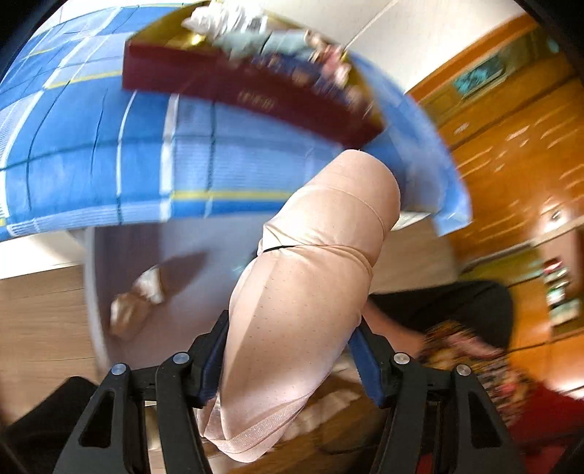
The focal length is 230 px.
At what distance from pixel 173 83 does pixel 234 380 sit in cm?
22.7

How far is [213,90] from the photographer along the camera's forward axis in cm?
15.1

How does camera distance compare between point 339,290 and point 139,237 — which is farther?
point 139,237

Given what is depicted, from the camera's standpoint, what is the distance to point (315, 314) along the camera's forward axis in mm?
88

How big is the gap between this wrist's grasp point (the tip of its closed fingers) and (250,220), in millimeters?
371

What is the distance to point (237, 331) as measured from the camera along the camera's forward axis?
3.46 inches

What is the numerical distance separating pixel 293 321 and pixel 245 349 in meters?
0.023

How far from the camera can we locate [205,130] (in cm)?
16.1

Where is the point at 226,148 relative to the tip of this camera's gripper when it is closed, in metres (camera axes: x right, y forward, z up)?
(-0.054, 0.043, 0.125)

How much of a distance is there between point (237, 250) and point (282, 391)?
1.242ft

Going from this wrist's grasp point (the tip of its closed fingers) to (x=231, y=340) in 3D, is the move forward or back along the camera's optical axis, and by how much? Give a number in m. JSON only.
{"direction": "back", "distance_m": 0.043}

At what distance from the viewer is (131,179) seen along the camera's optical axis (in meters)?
0.139

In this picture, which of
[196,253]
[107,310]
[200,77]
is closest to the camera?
[200,77]

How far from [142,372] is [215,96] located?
210mm

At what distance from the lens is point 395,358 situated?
7.5 centimetres

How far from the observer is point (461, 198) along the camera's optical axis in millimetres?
533

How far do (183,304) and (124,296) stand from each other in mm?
112

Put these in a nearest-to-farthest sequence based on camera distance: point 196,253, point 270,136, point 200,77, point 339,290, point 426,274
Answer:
point 339,290, point 200,77, point 270,136, point 196,253, point 426,274

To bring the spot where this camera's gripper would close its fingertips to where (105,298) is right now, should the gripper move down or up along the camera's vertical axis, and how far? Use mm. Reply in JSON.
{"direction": "down", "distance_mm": 43}

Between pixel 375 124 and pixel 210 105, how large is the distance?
0.173 meters

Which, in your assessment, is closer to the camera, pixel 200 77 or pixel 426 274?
pixel 200 77

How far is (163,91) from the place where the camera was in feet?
0.465

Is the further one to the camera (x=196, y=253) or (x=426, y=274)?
(x=426, y=274)

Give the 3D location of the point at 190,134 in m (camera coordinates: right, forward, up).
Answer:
(-0.083, 0.155, 0.099)

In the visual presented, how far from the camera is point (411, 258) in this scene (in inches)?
41.57

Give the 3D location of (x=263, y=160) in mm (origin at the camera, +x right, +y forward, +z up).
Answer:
(-25, 193, 86)

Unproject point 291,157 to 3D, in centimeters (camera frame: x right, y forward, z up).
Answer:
(0.2, 20.8, 9.4)
